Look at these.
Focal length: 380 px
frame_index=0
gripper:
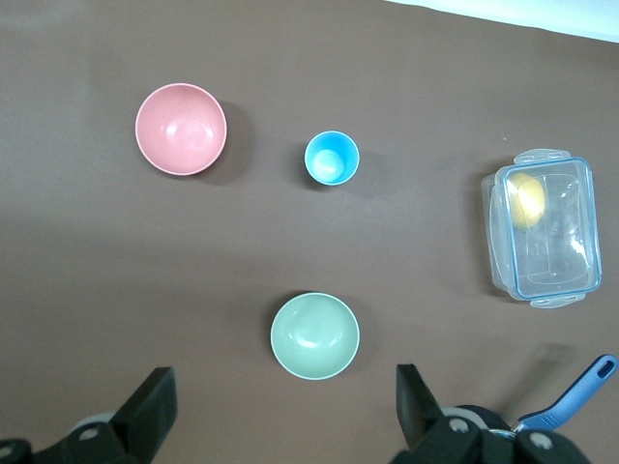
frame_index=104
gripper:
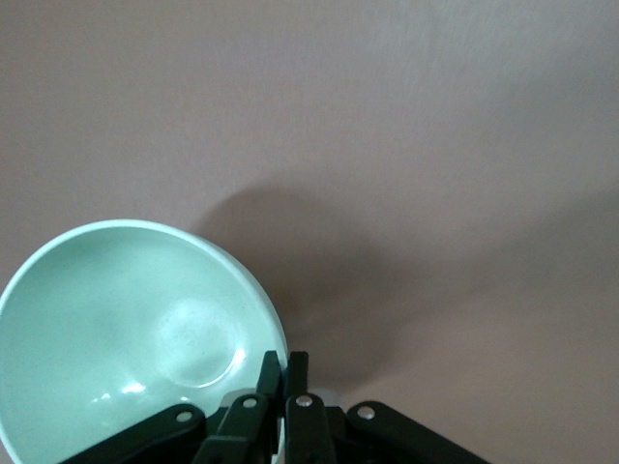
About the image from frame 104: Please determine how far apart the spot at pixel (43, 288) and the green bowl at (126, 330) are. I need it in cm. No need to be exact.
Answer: 5 centimeters
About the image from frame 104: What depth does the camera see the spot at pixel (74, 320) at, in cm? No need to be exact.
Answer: 18 centimeters
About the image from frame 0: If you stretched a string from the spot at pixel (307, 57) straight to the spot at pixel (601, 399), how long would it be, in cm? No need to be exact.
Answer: 75 centimeters
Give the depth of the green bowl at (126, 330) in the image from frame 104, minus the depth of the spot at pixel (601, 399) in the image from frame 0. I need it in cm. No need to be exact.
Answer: -43 centimeters
